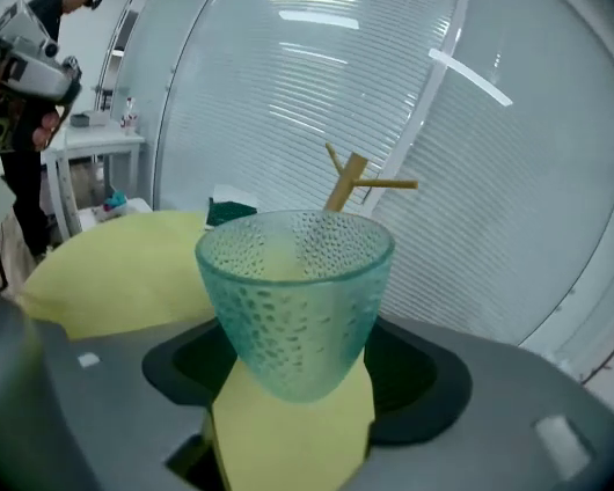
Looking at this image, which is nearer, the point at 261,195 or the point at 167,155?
the point at 261,195

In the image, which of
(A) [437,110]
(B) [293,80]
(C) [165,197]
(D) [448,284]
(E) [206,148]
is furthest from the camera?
(C) [165,197]

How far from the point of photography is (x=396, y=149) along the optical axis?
40.5 cm

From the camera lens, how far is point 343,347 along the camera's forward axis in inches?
2.73

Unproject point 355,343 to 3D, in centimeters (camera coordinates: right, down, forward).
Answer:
(2.1, 4.3, 7.1)

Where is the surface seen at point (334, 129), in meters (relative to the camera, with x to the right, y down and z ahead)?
(0.086, -0.360, 0.469)

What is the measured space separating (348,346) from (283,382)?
0.035 m

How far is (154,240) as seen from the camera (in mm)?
351

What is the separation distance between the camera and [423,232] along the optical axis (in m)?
0.494

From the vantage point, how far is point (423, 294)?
1.878ft

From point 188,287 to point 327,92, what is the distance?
647mm

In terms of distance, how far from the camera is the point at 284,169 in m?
0.570

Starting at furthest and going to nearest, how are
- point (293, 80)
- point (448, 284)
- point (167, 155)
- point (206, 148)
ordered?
point (167, 155) > point (206, 148) > point (448, 284) > point (293, 80)

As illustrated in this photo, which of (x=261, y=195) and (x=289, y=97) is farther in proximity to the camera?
(x=261, y=195)

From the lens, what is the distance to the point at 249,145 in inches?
22.28

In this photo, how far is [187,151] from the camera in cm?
66.0

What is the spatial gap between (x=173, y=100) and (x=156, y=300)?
0.962 meters

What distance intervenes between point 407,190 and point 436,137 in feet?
0.592

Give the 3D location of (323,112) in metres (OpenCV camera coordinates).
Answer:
(0.054, -0.411, 0.453)

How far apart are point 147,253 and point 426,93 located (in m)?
0.807

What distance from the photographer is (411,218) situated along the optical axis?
0.491m

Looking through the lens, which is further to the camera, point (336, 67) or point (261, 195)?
point (261, 195)

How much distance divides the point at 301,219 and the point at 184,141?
3.046ft
